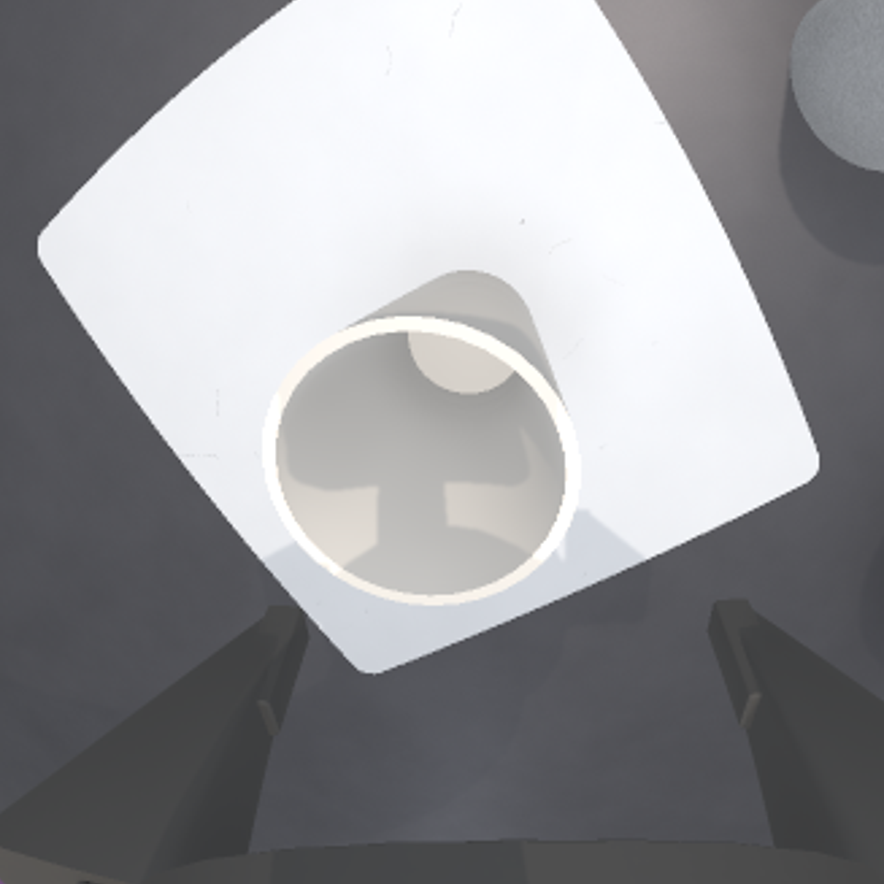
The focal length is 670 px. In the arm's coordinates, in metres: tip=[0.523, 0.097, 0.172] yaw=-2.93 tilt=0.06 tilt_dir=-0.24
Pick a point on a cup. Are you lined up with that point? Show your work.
Cup: pixel (425, 447)
Going straight down, the gripper lands at: (524, 379)
Offset right in the image: about -0.031 m
Offset up in the image: about -0.015 m
Image right, in the arm's axes = (cos(yaw), sin(yaw)) = (cos(-2.93), sin(-2.93)) = (-0.978, -0.210)
Image up, in the arm's axes = (-sin(yaw), cos(yaw)) = (0.210, -0.978)
Move = offset right * image right + offset up * image up = -0.031 * (-0.978, -0.210) + (-0.015) * (0.210, -0.978) = (0.027, 0.021) m
New position = tip + move = (0.523, 0.097) + (0.027, 0.021) = (0.550, 0.118) m
Distance to move = sqrt(0.027^2 + 0.021^2) = 0.034 m
Lined up (within 0.02 m)? 0.034 >= 0.02, so no
